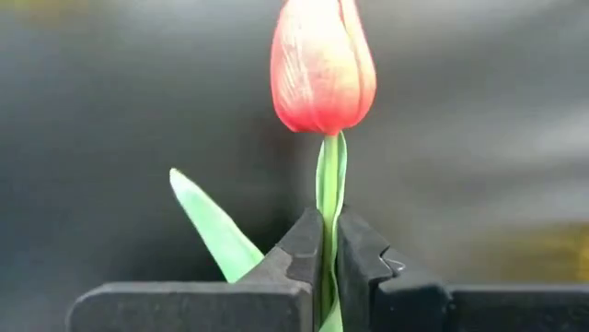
Depth ordering question: the red tulip near column 322, row 69 in front of the spot at column 4, row 177 relative to the camera? (yes/no) -> yes
From the camera, how far is the spot at column 524, row 164? -> about 6.5 inches
Which would the camera see as farther away: the spot at column 122, row 168 or the spot at column 324, row 183? -> the spot at column 122, row 168
What is the range offset of the spot at column 133, row 272 behind the spot at column 355, row 88? -> about 1.0 inches
What distance is there between the red tulip near column 322, row 69 and the spot at column 355, row 88? -> about 0.5 inches
In the actual world, the spot at column 524, row 164 is how far from the spot at column 4, row 177? -> about 9.7 inches
Estimate the distance between the camera and the spot at column 395, row 105. -> about 6.1 inches
Checking: how far is the spot at column 324, row 183 from the spot at column 122, row 168? -> about 3.4 inches
